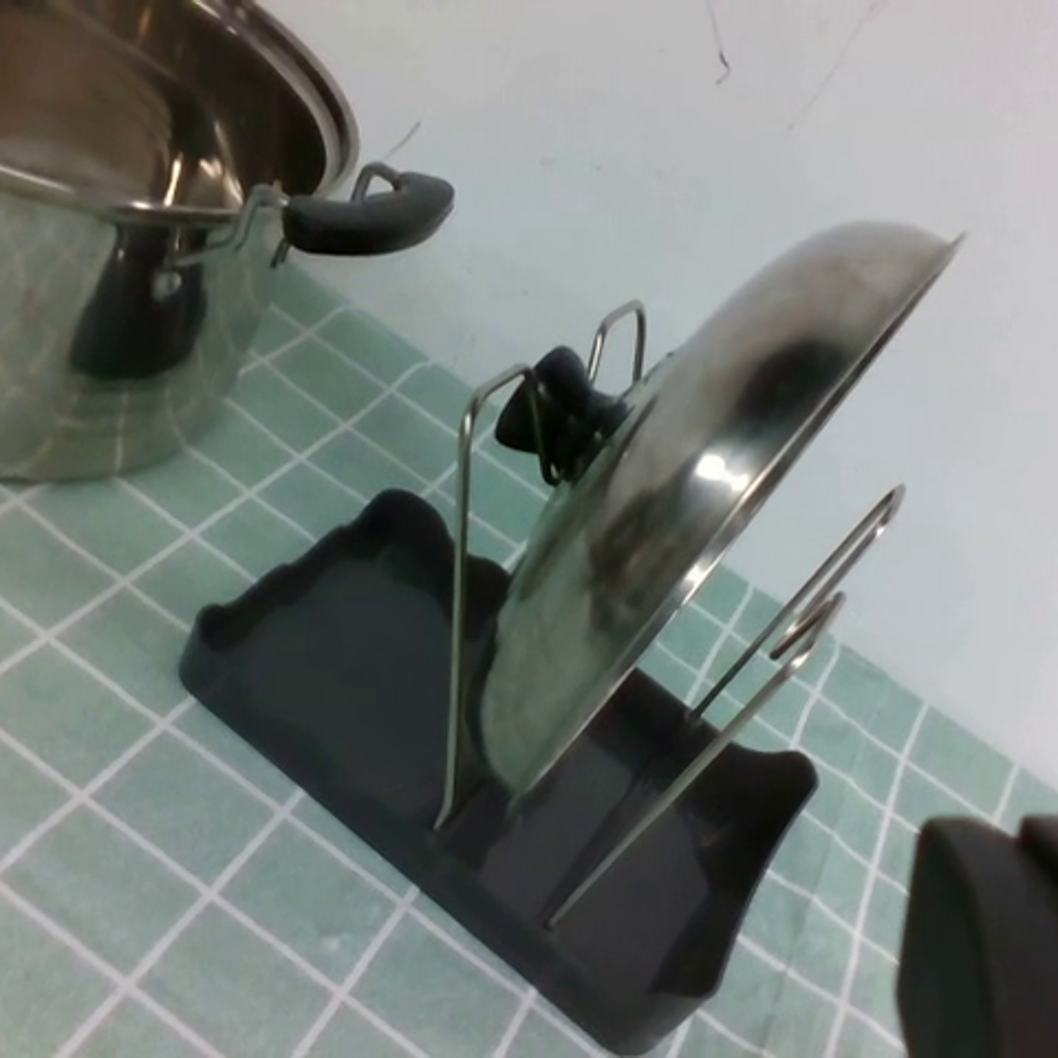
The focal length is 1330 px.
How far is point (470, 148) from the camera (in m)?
0.60
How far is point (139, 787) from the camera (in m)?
0.41
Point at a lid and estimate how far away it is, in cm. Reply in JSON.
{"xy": [704, 510], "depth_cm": 31.0}
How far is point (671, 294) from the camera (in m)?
0.59
